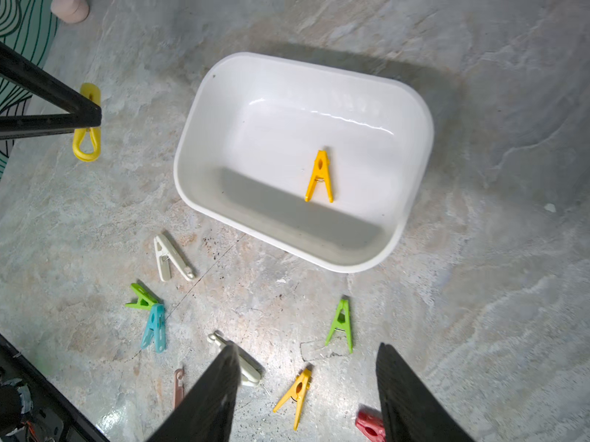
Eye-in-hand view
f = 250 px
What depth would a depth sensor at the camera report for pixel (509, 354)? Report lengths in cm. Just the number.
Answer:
22.4
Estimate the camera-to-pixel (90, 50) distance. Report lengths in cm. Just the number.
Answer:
42.9
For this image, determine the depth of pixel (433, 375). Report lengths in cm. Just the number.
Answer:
24.0
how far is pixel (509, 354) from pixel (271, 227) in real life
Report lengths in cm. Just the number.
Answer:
25.8
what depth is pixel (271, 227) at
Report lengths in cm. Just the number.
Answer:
29.3
